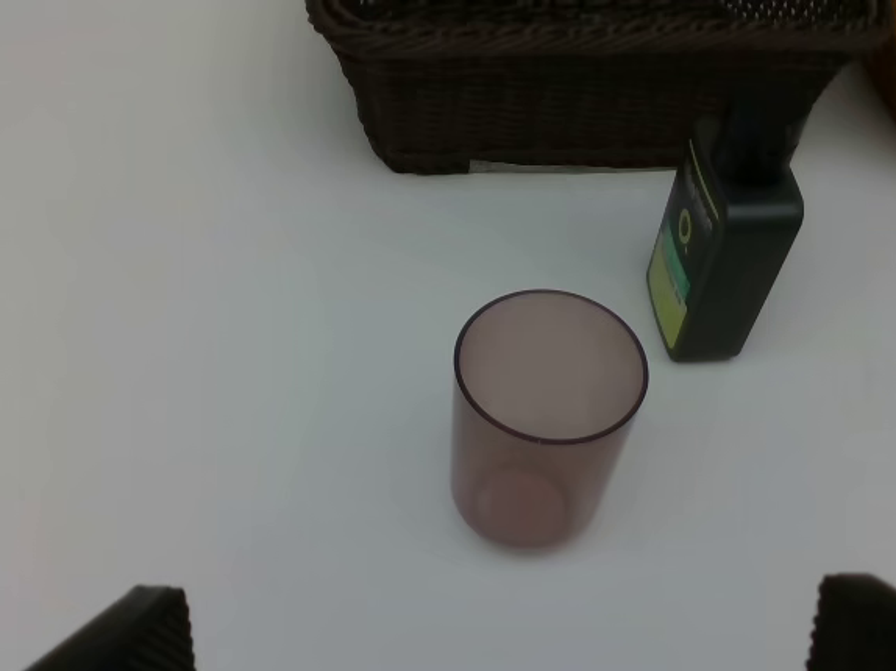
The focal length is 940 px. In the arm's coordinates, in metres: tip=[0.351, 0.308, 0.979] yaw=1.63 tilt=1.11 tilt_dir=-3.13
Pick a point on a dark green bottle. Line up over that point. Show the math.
Dark green bottle: pixel (732, 222)
Where the gripper would land: below the image
Gap right in the image ≈ 0.120 m
Gap up in the image ≈ 0.245 m
Image right, in the arm's axes = (cos(yaw), sin(yaw)) = (cos(1.63), sin(1.63)) = (-0.059, 0.998)
Image up, in the arm's axes = (-sin(yaw), cos(yaw)) = (-0.998, -0.059)
Move = gap right · image right + gap up · image up = 0.120 · (-0.059, 0.998) + 0.245 · (-0.998, -0.059) = (-0.252, 0.105) m
Target = tip + move = (0.351, 0.308) + (-0.252, 0.105) = (0.099, 0.413) m
Length of the move = √((-0.252)² + 0.105²) = 0.273 m
Lined up already (within 0.02 m)? 0.273 ≥ 0.02, so no
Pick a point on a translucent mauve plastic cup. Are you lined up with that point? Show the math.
Translucent mauve plastic cup: pixel (551, 367)
Where the gripper would land: below the image
Gap right in the image ≈ 0.048 m
Gap up in the image ≈ 0.196 m
Image right, in the arm's axes = (cos(yaw), sin(yaw)) = (cos(1.63), sin(1.63)) = (-0.059, 0.998)
Image up, in the arm's axes = (-sin(yaw), cos(yaw)) = (-0.998, -0.059)
Move = gap right · image right + gap up · image up = 0.048 · (-0.059, 0.998) + 0.196 · (-0.998, -0.059) = (-0.198, 0.036) m
Target = tip + move = (0.351, 0.308) + (-0.198, 0.036) = (0.153, 0.344) m
Length of the move = √((-0.198)² + 0.036²) = 0.201 m
Lined up (within 0.02 m)? 0.201 ≥ 0.02, so no
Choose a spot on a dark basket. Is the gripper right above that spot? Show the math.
Dark basket: pixel (461, 81)
Where the gripper would land: below the image
Gap right in the image ≈ 0.009 m
Gap up in the image ≈ 0.378 m
Image right, in the arm's axes = (cos(yaw), sin(yaw)) = (cos(1.63), sin(1.63)) = (-0.059, 0.998)
Image up, in the arm's axes = (-sin(yaw), cos(yaw)) = (-0.998, -0.059)
Move = gap right · image right + gap up · image up = 0.009 · (-0.059, 0.998) + 0.378 · (-0.998, -0.059) = (-0.378, -0.013) m
Target = tip + move = (0.351, 0.308) + (-0.378, -0.013) = (-0.027, 0.295) m
Length of the move = √((-0.378)² + (-0.013)²) = 0.378 m
Lined up (within 0.02 m)? 0.378 ≥ 0.02, so no
